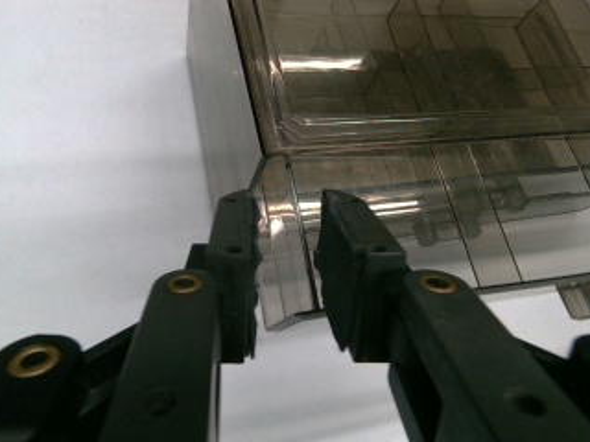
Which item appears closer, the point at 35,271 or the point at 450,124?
the point at 450,124

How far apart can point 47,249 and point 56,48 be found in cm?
12.0

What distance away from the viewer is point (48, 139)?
0.194m

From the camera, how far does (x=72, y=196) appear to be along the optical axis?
18.7 centimetres

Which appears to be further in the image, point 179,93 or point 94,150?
point 179,93

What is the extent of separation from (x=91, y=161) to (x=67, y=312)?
0.077m

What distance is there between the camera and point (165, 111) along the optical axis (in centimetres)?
21.9

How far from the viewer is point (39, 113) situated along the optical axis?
7.79 inches

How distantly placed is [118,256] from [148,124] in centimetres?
7.7

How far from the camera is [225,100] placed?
0.474 feet

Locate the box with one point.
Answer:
(424, 83)

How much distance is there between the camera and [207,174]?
0.206 metres

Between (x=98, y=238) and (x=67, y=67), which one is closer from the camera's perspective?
(x=98, y=238)

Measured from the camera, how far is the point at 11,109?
0.194 meters

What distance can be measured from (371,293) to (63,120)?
195 mm

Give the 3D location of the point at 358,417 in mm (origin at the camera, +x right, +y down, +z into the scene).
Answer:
(29, 91, 189)

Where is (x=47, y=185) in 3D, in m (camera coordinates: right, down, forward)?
(-0.122, -0.018, 0.186)

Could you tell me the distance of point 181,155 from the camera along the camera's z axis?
0.696 feet
